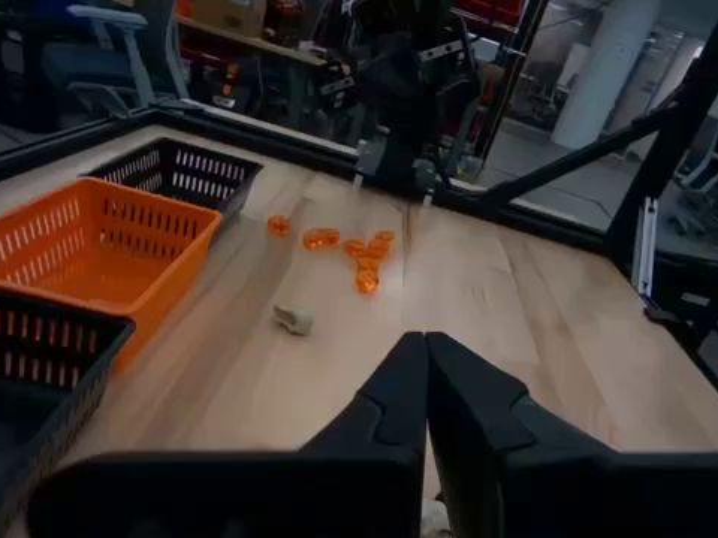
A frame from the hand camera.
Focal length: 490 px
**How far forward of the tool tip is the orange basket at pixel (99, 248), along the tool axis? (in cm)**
Estimated 27.6 centimeters.

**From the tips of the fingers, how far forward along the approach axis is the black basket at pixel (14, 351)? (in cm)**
13.1 centimeters along the approach axis.

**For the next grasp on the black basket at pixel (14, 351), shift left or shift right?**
Looks like left.

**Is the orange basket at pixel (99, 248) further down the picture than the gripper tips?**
No.

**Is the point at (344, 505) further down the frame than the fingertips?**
Yes.

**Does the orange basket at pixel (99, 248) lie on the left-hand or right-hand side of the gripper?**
Left, as far as I can tell.

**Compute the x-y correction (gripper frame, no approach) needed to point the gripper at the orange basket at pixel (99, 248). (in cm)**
You'd move 24.8 centimeters left and 5.9 centimeters down.

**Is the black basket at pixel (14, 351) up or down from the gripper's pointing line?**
It's down.

